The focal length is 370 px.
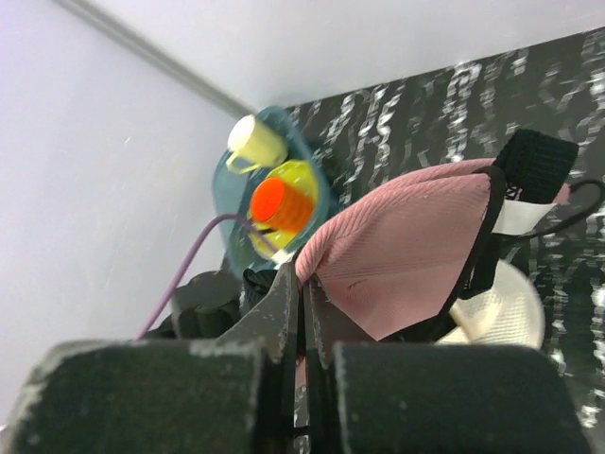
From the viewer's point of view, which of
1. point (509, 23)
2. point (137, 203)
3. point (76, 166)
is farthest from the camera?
point (137, 203)

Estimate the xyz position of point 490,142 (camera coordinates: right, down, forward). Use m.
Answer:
(0.262, -0.126, 0.524)

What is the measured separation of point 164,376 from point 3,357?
2.782 ft

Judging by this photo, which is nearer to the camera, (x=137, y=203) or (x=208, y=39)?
(x=208, y=39)

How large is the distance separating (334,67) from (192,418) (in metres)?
0.749

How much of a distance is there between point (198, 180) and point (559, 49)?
2.410 feet

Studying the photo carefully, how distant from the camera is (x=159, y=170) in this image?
2.711ft

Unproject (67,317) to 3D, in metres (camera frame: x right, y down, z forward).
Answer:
(-0.471, 0.170, 0.723)

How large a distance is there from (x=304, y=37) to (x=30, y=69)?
48.9 centimetres

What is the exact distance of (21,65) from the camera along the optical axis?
64.1 cm

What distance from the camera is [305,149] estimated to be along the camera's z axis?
0.668 meters

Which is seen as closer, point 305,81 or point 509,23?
point 509,23

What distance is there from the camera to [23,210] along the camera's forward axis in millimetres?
660

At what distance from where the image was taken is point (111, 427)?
30 millimetres

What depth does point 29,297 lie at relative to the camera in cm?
67.7

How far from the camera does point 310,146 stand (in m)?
0.796

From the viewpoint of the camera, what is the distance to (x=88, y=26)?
0.705 metres

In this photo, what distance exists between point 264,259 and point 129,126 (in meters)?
0.400

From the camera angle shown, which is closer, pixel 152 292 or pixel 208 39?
pixel 208 39

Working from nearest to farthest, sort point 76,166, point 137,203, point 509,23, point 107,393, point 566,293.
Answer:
point 107,393 < point 566,293 < point 509,23 < point 76,166 < point 137,203

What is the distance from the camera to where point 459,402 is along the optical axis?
33 millimetres

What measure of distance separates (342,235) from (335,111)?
0.692m

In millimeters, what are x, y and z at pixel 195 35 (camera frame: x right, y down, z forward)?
(-216, -380, 713)
